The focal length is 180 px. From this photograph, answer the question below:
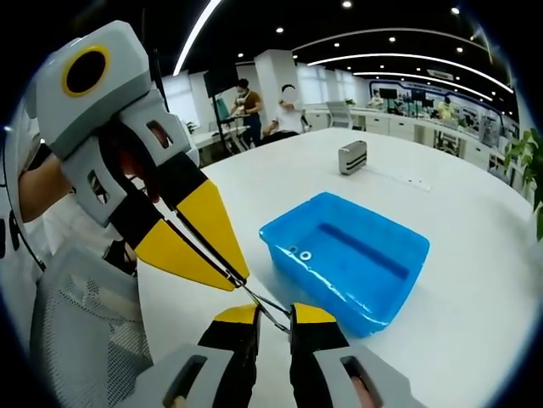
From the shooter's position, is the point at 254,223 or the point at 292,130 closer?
the point at 254,223

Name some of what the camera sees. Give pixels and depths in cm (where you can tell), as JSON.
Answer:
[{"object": "blue container", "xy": [386, 285], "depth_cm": 17.3}, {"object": "tweezers", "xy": [271, 319]}]

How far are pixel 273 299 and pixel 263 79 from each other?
159.23 inches

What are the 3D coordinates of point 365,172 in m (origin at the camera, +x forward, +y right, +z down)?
(0.433, 0.248, -0.117)

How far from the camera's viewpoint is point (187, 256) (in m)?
0.074

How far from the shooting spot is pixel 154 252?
6.7 centimetres

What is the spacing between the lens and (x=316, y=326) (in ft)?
0.241

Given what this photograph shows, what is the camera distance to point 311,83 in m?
3.939

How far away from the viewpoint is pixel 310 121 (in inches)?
113.91

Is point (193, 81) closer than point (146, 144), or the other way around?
point (146, 144)

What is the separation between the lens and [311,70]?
3.773m

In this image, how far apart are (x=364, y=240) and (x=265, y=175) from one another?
13.83 inches

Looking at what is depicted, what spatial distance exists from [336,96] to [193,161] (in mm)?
5980

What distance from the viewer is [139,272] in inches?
10.07

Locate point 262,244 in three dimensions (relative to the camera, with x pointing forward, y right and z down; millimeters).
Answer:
(277, -18, 45)

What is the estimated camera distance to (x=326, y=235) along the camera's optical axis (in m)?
0.265

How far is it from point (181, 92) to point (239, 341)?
431.3cm
